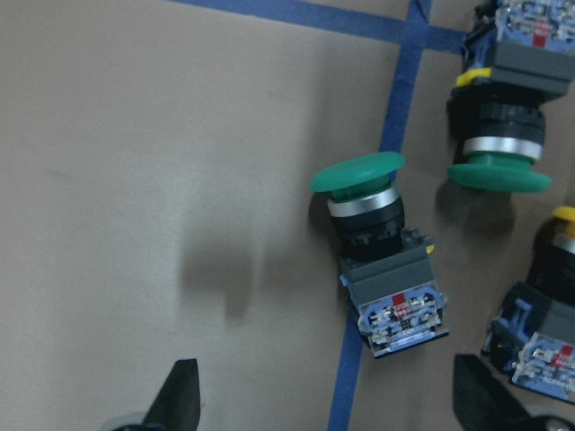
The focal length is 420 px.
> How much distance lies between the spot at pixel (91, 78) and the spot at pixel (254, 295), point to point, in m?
It comes to 0.119 m.
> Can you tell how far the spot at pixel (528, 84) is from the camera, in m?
Around 0.157 m.
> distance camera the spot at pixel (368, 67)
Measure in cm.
Roughly 18.3 cm from the viewpoint.
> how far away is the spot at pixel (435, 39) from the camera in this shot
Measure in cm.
I'd say 18.3 cm.
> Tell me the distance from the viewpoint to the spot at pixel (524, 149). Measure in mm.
It's 159 mm away.
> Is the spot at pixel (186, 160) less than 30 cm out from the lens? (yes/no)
Yes
